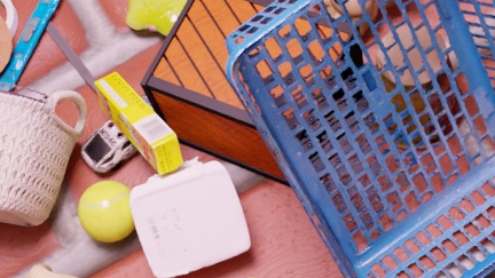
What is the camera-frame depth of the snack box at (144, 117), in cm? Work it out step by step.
Edge pixels: (101, 76), (178, 168)
Real span parallel to the image plane ≈ 12.6 cm
Span in the image = √((178 - 101)² + (168 - 76)²) = 120 px
Focal length ≈ 1050 px
Distance = focal length · real span / span in the image = 1050 · 12.6 / 120 = 110.2 cm
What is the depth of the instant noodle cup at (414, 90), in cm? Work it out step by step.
Edge pixels: (408, 22), (409, 146)
Real span parallel to the image plane ≈ 12.5 cm
Span in the image = √((409 - 408)² + (146 - 22)²) = 124 px
Distance = focal length · real span / span in the image = 1050 · 12.5 / 124 = 105.8 cm
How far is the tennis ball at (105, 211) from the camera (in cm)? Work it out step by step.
Edge pixels: (105, 179), (105, 243)
Real span parallel to the image plane ≈ 6.8 cm
Span in the image = 243 - 179 = 64 px
Distance = focal length · real span / span in the image = 1050 · 6.8 / 64 = 111.6 cm
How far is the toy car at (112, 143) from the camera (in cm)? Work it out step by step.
Edge pixels: (87, 165), (124, 135)
Real span parallel to the image plane ≈ 5.3 cm
Span in the image = √((124 - 87)² + (165 - 135)²) = 48 px
Distance = focal length · real span / span in the image = 1050 · 5.3 / 48 = 115.9 cm
